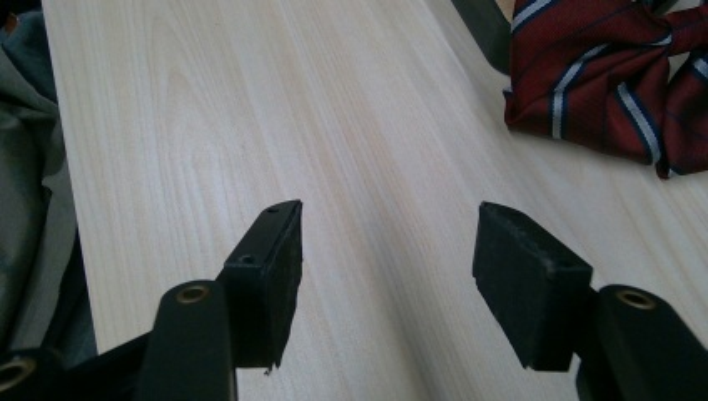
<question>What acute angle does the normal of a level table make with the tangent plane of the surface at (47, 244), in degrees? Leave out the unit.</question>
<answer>84</answer>
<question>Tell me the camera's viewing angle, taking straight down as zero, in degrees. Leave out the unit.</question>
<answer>16</answer>
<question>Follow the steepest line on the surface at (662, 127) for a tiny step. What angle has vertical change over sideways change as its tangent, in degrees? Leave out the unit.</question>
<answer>25</answer>
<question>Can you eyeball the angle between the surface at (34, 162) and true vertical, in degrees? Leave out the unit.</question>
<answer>5</answer>
